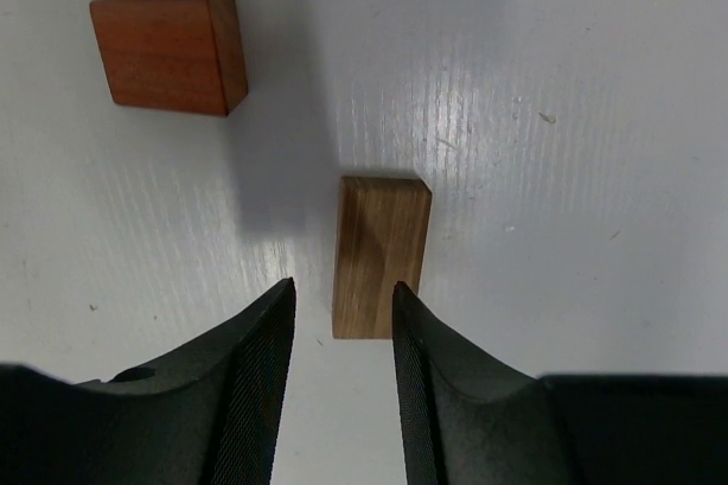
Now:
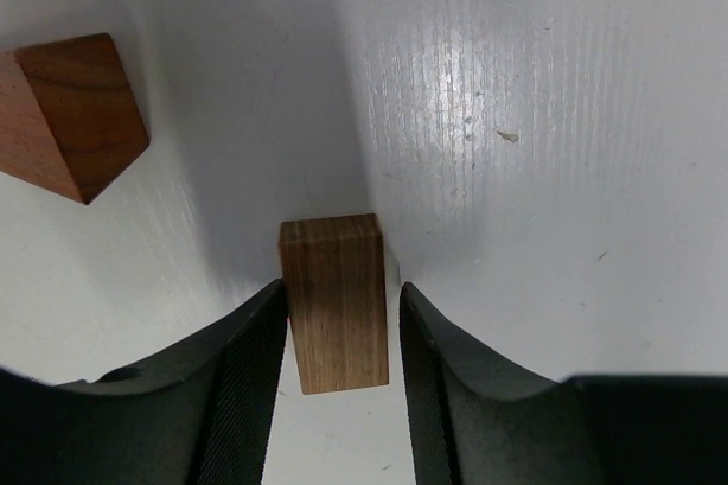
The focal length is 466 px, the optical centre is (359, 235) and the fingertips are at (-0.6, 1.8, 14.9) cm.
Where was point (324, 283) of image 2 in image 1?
[375, 230]
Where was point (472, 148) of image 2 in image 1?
[516, 125]
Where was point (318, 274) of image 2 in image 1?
[371, 221]
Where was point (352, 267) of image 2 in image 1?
[402, 219]
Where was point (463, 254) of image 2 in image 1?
[498, 221]
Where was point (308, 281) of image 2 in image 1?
[362, 226]
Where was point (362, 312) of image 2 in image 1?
[402, 263]
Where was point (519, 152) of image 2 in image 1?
[555, 133]
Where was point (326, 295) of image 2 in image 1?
[375, 242]
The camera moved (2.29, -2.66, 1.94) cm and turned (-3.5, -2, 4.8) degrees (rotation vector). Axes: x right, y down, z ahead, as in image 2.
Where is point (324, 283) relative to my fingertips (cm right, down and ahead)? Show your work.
Same point in image 1: (375, 230)
Lens distortion: small
With the camera's turn undone = (375, 230) rotated by (3.5, 2, -4.8) degrees = (390, 199)
Parallax in y = 199 - 283 = -84 px
Pixels from centre = 199 - 235 = -36 px
Depth = (focal length * move down - pixels from centre * move ahead) / parallax = (466 * (-2.66) - (-36) * 1.94) / (-84) = (-1239.56 - (-69.84)) / (-84) = -1169.72 / (-84) = 13.9 cm
Right of the camera = (x - centre x) * depth / focal length = (324 - 359) * 13.9 / 466 = -1.0 cm
Down from the camera = (y - centre y) * depth / focal length = (283 - 235) * 13.9 / 466 = 1.4 cm
From the fingertips = (right, down, depth) - fingertips = (-1.0, 1.4, 13.9) - (-0.6, 1.8, 14.9) = (-0.4, -0.4, -1.0) cm
Between the fingers? maybe
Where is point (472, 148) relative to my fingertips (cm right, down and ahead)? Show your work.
Same point in image 1: (516, 125)
Lens distortion: small
With the camera's turn undone = (516, 125) rotated by (3.5, 2, -4.8) degrees = (526, 79)
Parallax in y = 79 - 148 = -69 px
Pixels from centre = 79 - 235 = -156 px
Depth = (focal length * move down - pixels from centre * move ahead) / parallax = (466 * (-2.66) - (-156) * 1.94) / (-69) = (-1239.56 - (-302.64)) / (-69) = -936.92 / (-69) = 13.6 cm
Right of the camera = (x - centre x) * depth / focal length = (472 - 359) * 13.6 / 466 = 3.3 cm
Down from the camera = (y - centre y) * depth / focal length = (148 - 235) * 13.6 / 466 = -2.5 cm
From the fingertips = (right, down, depth) - fingertips = (3.3, -2.5, 13.6) - (-0.6, 1.8, 14.9) = (3.9, -4.3, -1.3) cm
Between the fingers? no
